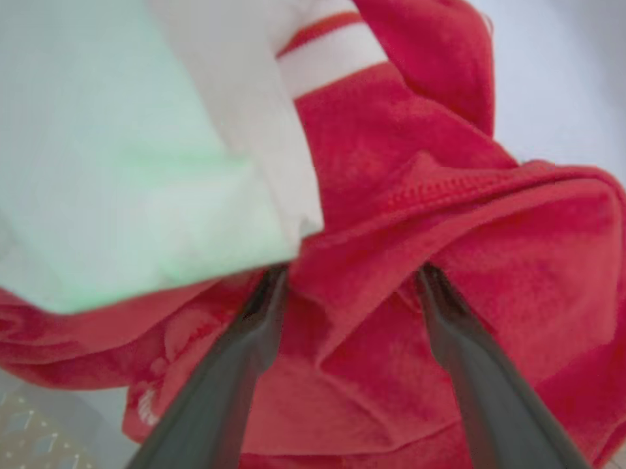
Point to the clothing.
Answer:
(483, 260)

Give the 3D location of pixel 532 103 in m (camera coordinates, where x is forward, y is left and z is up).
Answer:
(0.126, -0.092, 0.056)

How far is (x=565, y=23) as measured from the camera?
12.0cm

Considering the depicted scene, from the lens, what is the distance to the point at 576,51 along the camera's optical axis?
0.406ft

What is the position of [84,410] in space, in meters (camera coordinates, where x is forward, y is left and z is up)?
(0.138, 0.097, -0.075)

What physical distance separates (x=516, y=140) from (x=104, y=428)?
0.22 meters

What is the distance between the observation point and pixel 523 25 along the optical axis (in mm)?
120

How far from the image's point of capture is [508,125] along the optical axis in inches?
5.00

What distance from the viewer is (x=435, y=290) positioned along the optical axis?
0.09 m

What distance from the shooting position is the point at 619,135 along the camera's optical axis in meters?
0.12

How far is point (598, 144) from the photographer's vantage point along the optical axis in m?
0.13

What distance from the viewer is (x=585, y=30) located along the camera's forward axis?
0.12 meters
